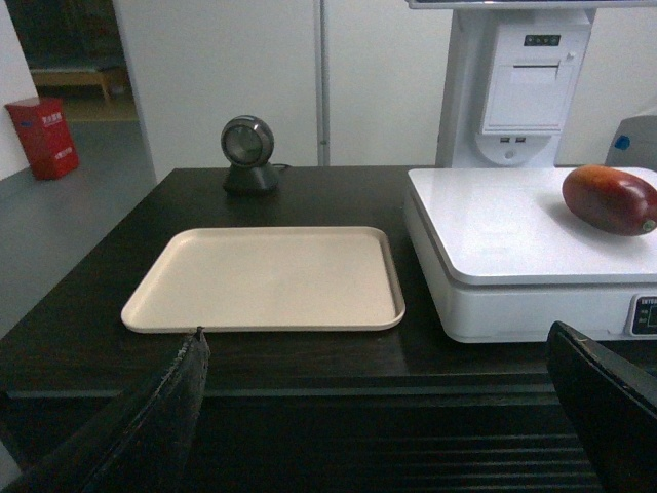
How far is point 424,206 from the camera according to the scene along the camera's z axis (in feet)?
1.55

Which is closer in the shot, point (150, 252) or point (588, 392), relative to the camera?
point (588, 392)

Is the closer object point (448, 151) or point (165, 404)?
point (165, 404)

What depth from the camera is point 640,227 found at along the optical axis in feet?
1.22

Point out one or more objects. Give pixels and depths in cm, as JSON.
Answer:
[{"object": "mango", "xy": [611, 200], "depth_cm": 38.7}]

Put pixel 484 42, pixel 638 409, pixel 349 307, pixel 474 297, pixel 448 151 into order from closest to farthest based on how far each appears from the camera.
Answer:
pixel 638 409 → pixel 474 297 → pixel 349 307 → pixel 484 42 → pixel 448 151

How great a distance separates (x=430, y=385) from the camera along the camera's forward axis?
0.38 meters

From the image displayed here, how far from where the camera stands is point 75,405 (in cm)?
37.3

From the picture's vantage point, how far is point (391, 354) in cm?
39.4

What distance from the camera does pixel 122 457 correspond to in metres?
0.07

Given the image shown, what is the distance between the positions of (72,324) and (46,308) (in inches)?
2.00

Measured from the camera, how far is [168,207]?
27.45 inches

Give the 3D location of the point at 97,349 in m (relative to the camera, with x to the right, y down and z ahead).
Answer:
(-0.241, 0.094, 0.405)

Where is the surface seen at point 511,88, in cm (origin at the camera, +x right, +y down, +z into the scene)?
(23.7, -23.0, 56.8)

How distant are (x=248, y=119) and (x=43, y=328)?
0.44 meters

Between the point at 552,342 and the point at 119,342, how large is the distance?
1.388ft

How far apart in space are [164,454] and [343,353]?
1.062ft

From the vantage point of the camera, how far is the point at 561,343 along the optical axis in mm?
93
